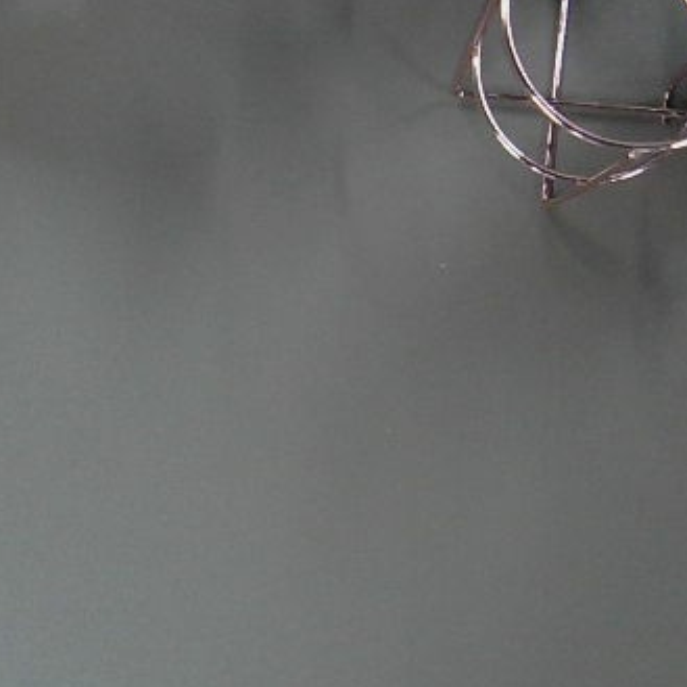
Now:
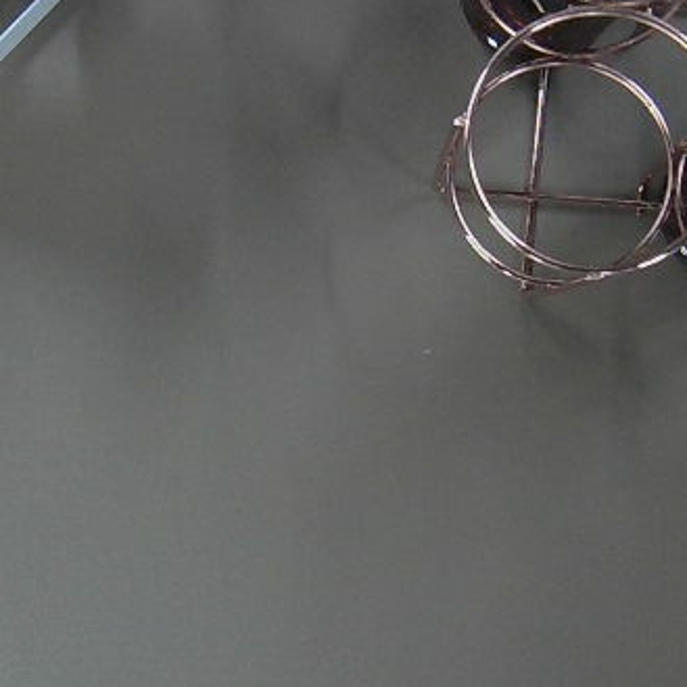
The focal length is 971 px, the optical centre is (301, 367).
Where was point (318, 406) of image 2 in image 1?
[328, 322]
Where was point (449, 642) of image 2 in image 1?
[464, 570]
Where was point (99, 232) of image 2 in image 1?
[97, 138]
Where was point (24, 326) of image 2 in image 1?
[16, 237]
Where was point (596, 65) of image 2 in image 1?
out of view
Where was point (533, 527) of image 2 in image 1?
[552, 450]
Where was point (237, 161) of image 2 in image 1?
[244, 64]
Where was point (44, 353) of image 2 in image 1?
[38, 266]
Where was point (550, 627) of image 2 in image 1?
[568, 554]
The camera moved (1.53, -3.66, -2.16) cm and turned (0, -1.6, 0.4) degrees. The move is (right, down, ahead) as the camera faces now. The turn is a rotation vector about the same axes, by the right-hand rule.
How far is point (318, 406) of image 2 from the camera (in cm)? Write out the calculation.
In image 1: (328, 322)
Lens distortion: small
Corrected for the turn = (328, 322) rotated by (0, 1.6, -0.4) degrees = (355, 322)
Disparity in y = 322 - 406 = -84 px
Pixels from centre = 322 - 367 = -45 px
Depth = (focal length × move down - pixels from centre × move ahead) / disparity = (971 × (-3.66) - (-45) × (-2.16)) / (-84) = (-3553.86 - 97.2) / (-84) = -3651.06 / (-84) = 43.5 cm
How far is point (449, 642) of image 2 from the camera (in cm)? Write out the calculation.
In image 1: (464, 570)
Lens distortion: small
Corrected for the turn = (464, 570) rotated by (0, 1.6, -0.4) degrees = (493, 570)
Disparity in y = 570 - 642 = -72 px
Pixels from centre = 570 - 367 = 203 px
Depth = (focal length × move down - pixels from centre × move ahead) / disparity = (971 × (-3.66) - 203 × (-2.16)) / (-72) = (-3553.86 - (-438.48)) / (-72) = -3115.38 / (-72) = 43.3 cm
